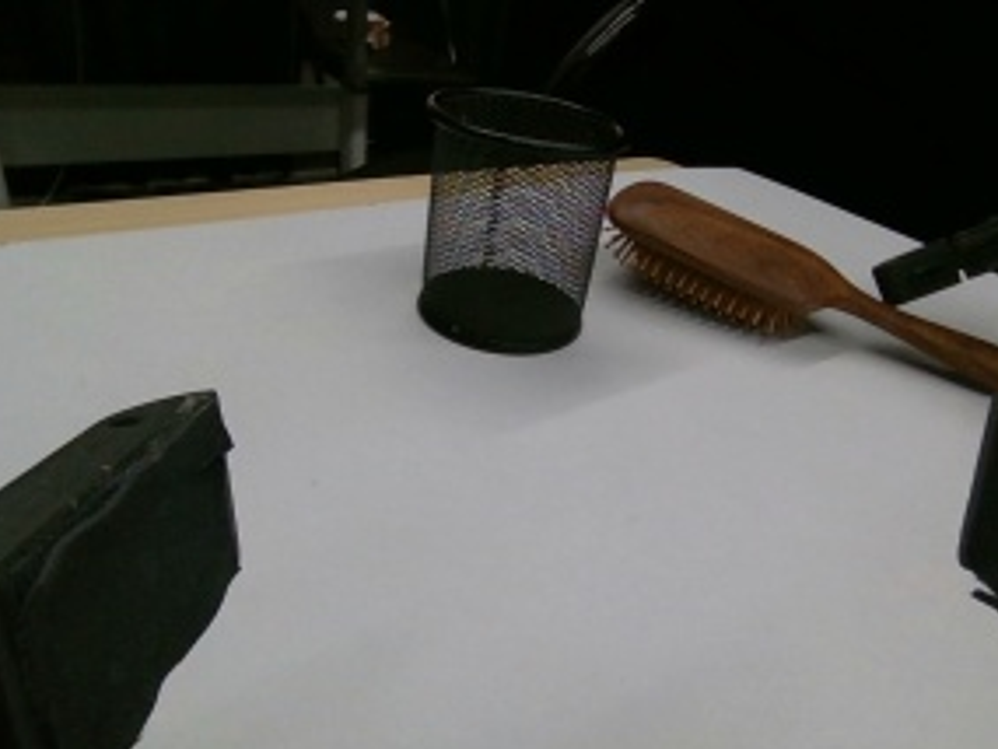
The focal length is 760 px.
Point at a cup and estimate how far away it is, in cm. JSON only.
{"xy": [527, 148], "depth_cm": 30.0}
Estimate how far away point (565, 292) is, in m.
0.350
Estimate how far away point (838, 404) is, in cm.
37.2
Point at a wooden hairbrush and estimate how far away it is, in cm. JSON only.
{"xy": [726, 267], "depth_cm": 39.3}
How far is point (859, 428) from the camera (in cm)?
35.4
